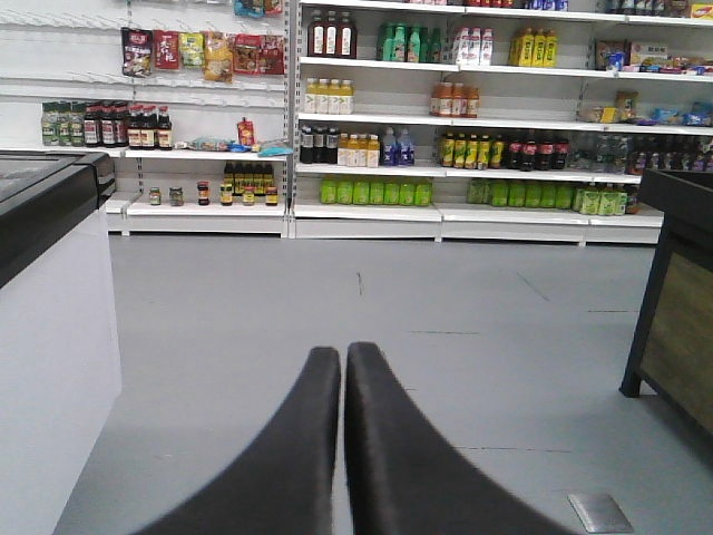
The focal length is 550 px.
(1) How far away from the viewer does point column 127, row 52 sit? Roughly is fine.
Solution: 3.1 meters
(2) Give the 3D distance separating point column 628, row 418 and point column 202, row 45. Roughly is fine.
Solution: 2.8 meters
(3) How much distance separates the camera from point column 628, row 418? Roughly is fine.
Solution: 1.7 meters
(4) is point column 309, row 324 more distant from the lens than point column 616, row 135
(yes/no)
Solution: no
(5) Point column 202, row 45 and point column 654, row 315: which one is nearer to the camera?
Solution: point column 654, row 315
(6) Find the real distance, not the image one, between point column 127, row 52 and point column 54, row 519. Roughly is fine.
Solution: 2.8 meters
(7) How far is point column 54, row 519 from me, looking through this camera? Roughly is fine.
Solution: 0.8 meters
